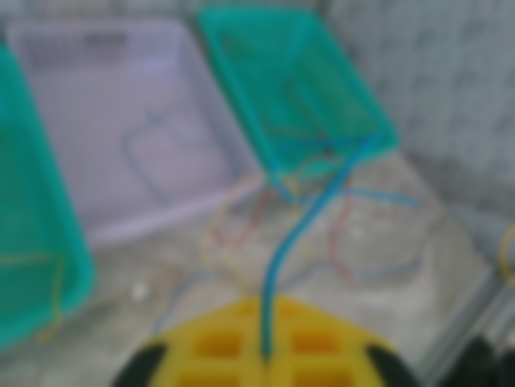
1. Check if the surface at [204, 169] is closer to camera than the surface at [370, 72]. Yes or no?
Yes.
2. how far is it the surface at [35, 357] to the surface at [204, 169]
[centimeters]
31.8 cm.
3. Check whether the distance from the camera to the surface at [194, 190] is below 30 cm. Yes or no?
No.
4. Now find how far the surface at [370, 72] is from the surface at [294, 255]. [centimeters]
51.3 cm.
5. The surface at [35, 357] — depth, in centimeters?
34.0 cm.
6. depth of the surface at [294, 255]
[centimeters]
49.8 cm.
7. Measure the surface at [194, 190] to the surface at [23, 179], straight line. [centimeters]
22.7 cm.
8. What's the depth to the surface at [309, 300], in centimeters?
47.1 cm.
